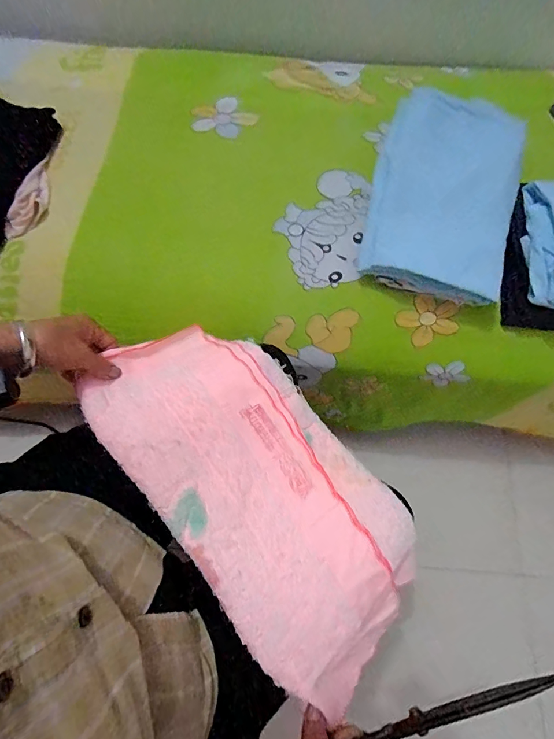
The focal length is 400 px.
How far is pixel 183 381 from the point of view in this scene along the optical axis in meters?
0.45

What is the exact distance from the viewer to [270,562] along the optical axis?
0.40 meters

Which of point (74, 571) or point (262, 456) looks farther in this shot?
point (262, 456)

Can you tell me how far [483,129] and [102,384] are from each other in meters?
0.59

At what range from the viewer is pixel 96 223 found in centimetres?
54.7

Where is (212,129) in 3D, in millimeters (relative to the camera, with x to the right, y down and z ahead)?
(-96, -359, 596)

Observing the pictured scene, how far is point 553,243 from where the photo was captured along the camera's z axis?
48.9 centimetres

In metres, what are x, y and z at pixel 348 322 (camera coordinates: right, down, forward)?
(0.100, -0.065, 0.552)

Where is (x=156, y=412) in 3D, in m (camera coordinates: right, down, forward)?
(-0.130, 0.047, 0.432)

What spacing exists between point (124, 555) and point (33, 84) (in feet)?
2.51

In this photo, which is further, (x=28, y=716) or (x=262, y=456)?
(x=262, y=456)

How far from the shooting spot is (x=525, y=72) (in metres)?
0.74

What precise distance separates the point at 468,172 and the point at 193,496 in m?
0.54

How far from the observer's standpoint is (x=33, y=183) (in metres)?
0.54

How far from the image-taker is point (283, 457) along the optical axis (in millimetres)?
446

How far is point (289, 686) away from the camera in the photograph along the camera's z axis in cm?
35.2

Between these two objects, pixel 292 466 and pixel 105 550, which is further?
pixel 292 466

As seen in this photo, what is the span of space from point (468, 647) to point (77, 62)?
3.757 feet

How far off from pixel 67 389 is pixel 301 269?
0.32 m

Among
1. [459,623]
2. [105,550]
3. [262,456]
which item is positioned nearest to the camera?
[105,550]

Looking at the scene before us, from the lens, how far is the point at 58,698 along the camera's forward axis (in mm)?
210

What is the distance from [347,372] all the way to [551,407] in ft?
1.25

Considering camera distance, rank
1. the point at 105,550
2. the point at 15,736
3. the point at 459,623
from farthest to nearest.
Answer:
the point at 459,623 → the point at 105,550 → the point at 15,736
